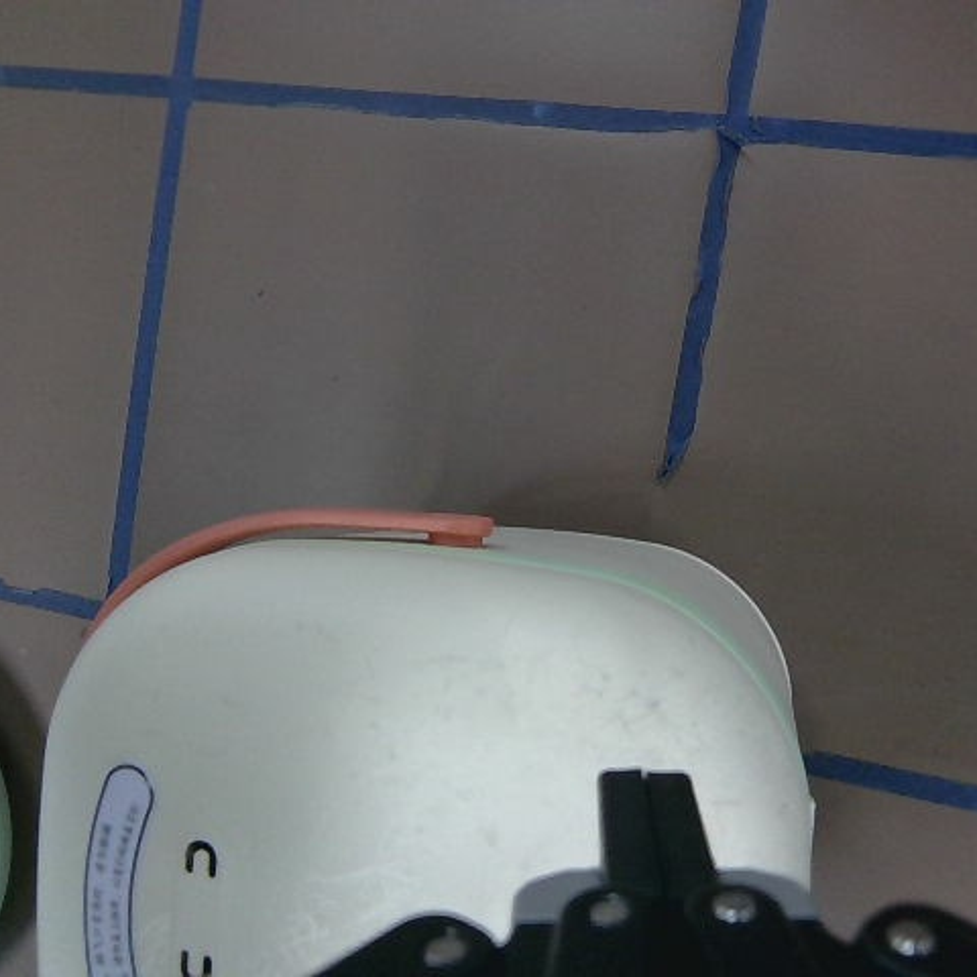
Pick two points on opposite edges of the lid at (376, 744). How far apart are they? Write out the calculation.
True size: about 18.0 cm
Endpoints: (47, 744), (798, 744)
Size in pixels = 798 - 47 = 751 px
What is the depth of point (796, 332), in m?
0.37
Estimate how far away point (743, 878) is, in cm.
15.6
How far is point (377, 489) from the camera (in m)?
0.41
